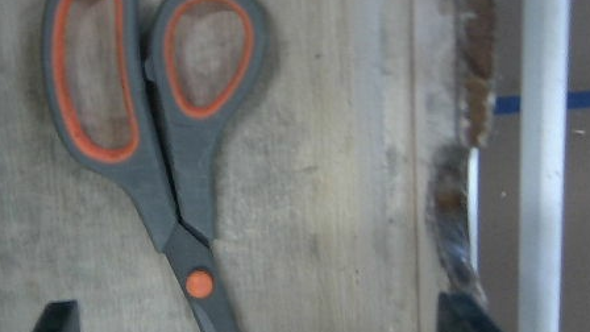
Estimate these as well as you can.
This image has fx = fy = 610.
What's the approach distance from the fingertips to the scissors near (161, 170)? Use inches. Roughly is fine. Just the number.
2
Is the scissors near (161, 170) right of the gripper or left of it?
left
